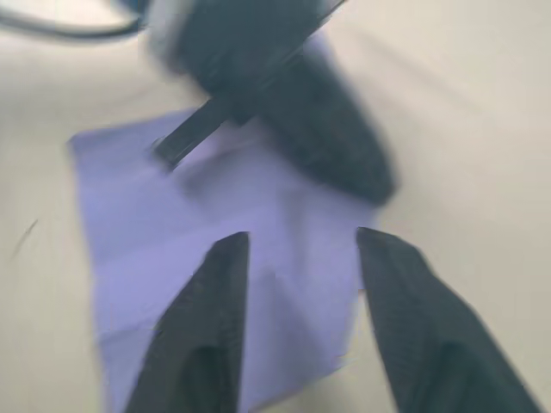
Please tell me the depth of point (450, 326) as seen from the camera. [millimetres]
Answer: Maybe 59 millimetres.
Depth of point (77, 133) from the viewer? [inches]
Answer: Looks like 6.2 inches.
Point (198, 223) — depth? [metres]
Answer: Maybe 0.136 metres.
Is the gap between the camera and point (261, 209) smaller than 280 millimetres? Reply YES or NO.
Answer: YES
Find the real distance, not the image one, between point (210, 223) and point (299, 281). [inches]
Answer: That's roughly 1.7 inches.
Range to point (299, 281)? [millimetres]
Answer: The depth is 123 millimetres.
